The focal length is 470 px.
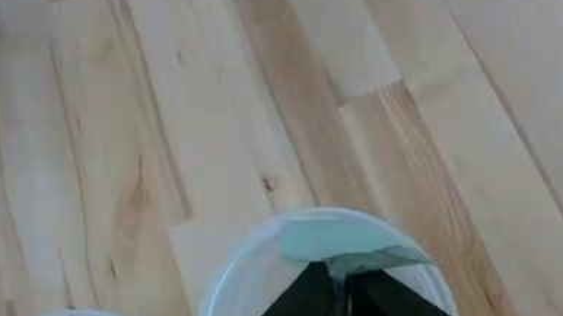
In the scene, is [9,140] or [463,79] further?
[9,140]

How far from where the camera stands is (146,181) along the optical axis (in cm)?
31.6

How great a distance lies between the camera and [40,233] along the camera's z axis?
32.7 cm

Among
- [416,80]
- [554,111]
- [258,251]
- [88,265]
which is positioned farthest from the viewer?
[88,265]

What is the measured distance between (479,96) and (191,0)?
0.207 metres

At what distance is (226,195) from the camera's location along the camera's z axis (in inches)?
11.67

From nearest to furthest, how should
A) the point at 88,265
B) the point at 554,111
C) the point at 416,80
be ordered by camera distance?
the point at 554,111
the point at 416,80
the point at 88,265

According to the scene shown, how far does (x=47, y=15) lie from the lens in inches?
15.02

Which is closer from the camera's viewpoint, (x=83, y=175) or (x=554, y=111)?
(x=554, y=111)

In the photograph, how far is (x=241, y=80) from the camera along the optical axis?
31.8cm

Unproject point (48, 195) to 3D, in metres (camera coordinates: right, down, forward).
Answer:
(-0.162, 0.027, 0.334)

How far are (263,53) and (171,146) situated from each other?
8.6 cm

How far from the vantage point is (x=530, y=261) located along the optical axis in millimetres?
237

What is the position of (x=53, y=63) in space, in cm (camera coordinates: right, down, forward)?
(-17.1, -7.0, 36.7)

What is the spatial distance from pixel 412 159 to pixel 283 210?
0.081 m

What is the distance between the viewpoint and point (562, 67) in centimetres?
26.2

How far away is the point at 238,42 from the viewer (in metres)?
0.326

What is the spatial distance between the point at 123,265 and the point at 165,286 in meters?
0.034

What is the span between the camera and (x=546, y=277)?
9.16 inches

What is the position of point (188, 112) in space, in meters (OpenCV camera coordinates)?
(-0.061, -0.030, 0.322)

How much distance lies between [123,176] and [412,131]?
19.0 centimetres

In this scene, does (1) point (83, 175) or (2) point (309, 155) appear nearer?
(2) point (309, 155)

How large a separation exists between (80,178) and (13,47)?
0.433 ft
